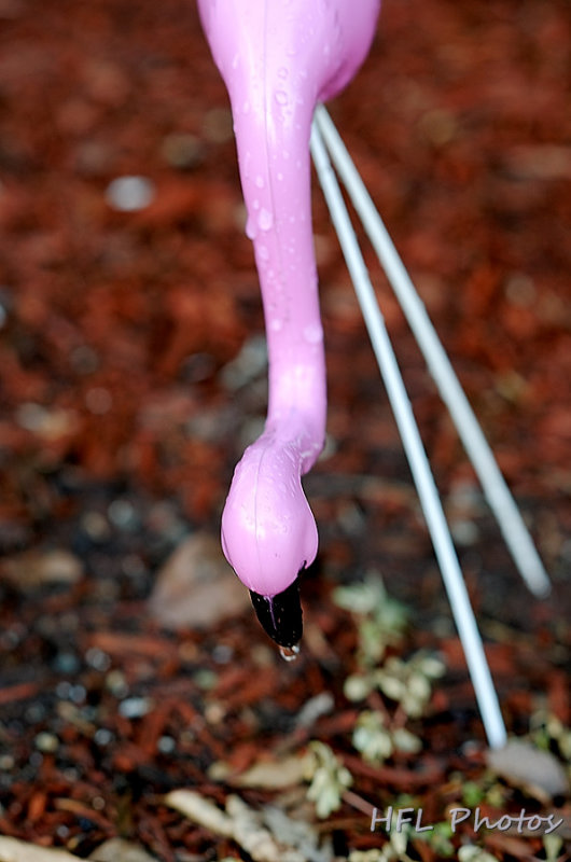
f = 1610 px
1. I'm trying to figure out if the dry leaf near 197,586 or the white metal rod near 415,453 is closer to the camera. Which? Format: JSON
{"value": "white metal rod"}
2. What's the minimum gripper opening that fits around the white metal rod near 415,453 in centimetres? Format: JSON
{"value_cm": 1.1}
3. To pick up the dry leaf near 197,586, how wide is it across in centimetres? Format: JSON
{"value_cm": 6.0}
